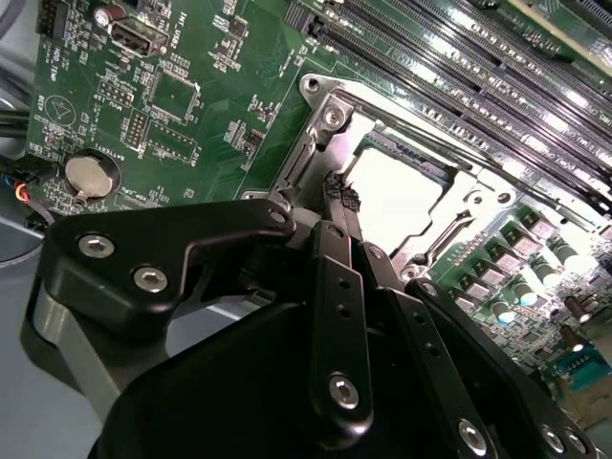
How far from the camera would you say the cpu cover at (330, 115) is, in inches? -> 5.6
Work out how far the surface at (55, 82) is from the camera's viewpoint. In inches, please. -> 5.8
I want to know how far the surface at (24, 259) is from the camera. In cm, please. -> 15.8
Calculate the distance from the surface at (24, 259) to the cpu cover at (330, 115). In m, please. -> 0.140
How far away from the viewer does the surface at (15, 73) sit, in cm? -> 16.1
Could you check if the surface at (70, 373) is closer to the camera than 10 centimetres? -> yep
